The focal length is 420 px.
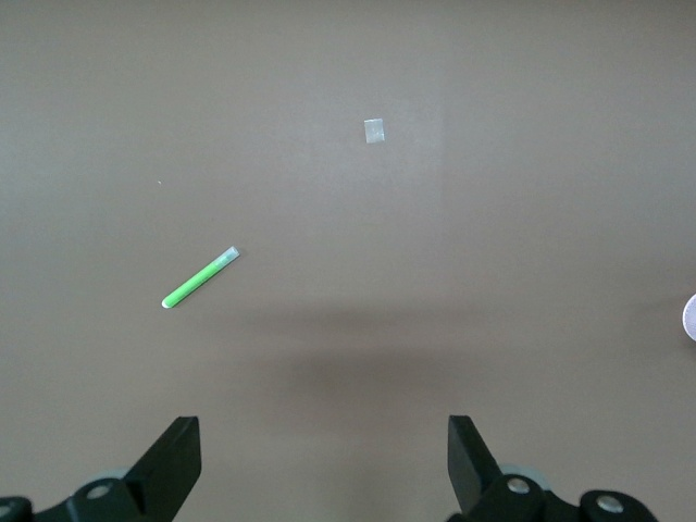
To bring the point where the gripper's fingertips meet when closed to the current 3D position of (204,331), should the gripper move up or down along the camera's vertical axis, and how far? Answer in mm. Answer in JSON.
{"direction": "down", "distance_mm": 32}

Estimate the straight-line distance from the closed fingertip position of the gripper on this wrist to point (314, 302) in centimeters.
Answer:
43.1

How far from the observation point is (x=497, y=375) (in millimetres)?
599

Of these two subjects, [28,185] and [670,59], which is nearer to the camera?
[670,59]

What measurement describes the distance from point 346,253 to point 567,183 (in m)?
0.312

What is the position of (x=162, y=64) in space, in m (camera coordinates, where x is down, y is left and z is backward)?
(-0.269, 0.252, -0.559)

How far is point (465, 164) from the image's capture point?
564 mm

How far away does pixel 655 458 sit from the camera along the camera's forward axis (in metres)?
0.608

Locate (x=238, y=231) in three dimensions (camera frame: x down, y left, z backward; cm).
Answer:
(-4.8, 15.6, -58.4)

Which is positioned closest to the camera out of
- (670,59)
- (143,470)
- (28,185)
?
(143,470)

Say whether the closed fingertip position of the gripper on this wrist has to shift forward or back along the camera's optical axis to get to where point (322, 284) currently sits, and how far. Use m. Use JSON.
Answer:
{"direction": "forward", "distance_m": 0.426}

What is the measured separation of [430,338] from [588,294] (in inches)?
8.97

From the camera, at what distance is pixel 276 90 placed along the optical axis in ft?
1.834

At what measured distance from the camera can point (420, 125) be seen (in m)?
0.559

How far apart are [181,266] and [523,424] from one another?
54.0 centimetres

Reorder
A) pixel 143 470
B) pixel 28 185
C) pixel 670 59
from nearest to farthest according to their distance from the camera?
pixel 143 470
pixel 670 59
pixel 28 185

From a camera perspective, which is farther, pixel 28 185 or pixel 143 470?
pixel 28 185

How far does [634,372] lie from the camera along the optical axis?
0.593 m

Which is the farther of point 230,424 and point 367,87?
point 230,424

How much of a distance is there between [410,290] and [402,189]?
139mm

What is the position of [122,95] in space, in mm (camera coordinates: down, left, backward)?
(-231, 310, -566)

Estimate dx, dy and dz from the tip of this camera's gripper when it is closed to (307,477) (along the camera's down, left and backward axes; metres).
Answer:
(0.256, 0.056, -0.464)

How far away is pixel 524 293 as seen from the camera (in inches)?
22.95

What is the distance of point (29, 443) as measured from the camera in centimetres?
63.4

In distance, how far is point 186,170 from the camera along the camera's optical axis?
57.6 cm

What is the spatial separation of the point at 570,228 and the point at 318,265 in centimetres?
34.8

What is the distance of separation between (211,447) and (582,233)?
61.4 centimetres
